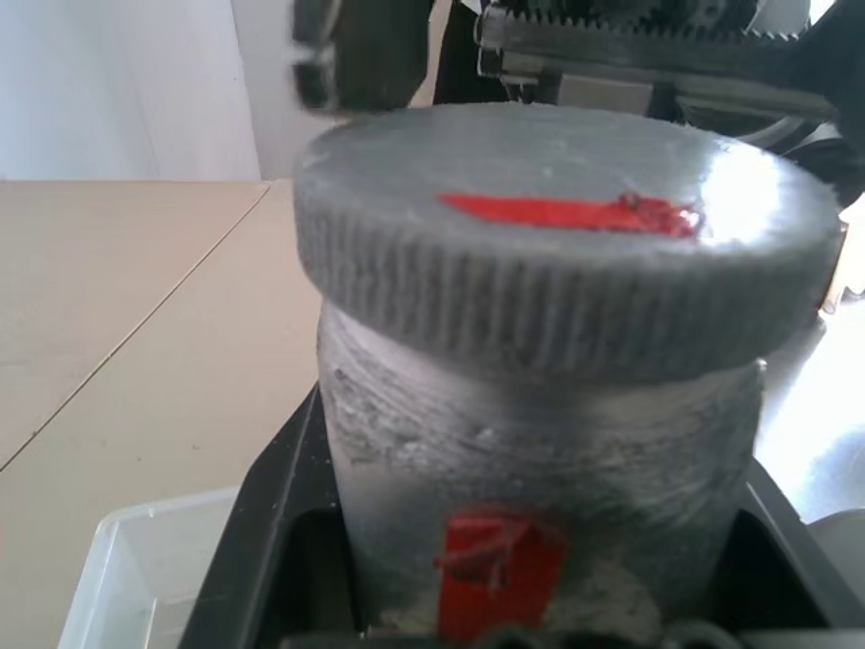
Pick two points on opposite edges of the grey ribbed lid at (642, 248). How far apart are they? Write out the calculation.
Actual size: about 5.6 cm
Endpoints: (297, 216), (832, 267)
Apparent size = sqrt((832 - 297)^2 + (267 - 216)^2) = 537 px
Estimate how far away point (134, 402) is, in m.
0.32
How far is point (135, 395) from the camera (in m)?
0.33
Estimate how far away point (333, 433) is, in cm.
6.2
